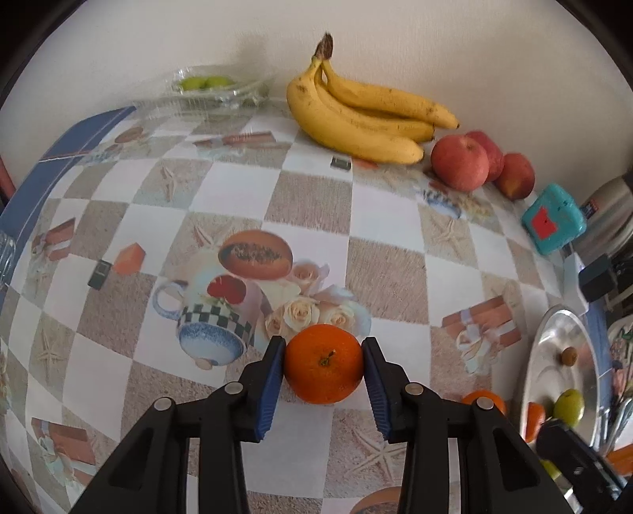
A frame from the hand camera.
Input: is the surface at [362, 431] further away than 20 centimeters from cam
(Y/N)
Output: N
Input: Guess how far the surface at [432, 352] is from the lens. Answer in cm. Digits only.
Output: 15.5
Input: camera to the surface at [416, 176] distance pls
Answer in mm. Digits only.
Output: 245
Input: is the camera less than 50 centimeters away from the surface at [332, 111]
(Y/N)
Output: Y
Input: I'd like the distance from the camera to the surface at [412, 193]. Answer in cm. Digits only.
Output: 22.4
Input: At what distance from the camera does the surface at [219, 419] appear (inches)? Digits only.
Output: 2.5
